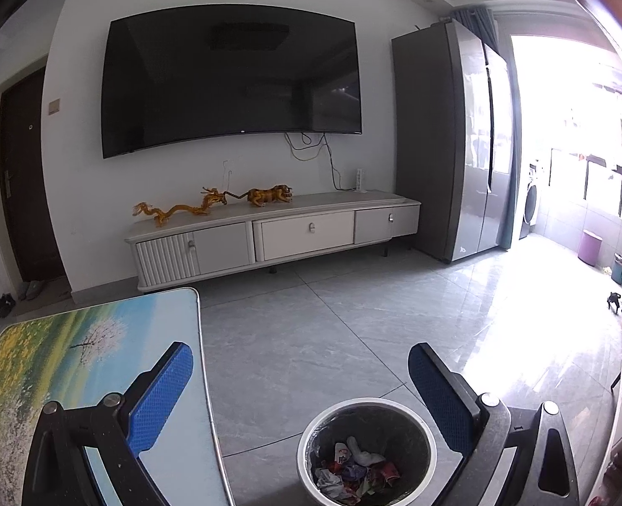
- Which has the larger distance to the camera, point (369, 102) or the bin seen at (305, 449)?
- point (369, 102)
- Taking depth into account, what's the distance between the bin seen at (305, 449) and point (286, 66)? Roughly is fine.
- 1.7 m
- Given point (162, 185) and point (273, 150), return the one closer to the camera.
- point (162, 185)
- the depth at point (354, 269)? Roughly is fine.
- 1.6 m
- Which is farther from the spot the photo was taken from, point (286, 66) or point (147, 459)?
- point (286, 66)
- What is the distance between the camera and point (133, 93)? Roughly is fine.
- 0.9 m
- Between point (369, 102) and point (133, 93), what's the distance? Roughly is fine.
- 1.5 m
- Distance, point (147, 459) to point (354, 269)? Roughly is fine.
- 1.5 m
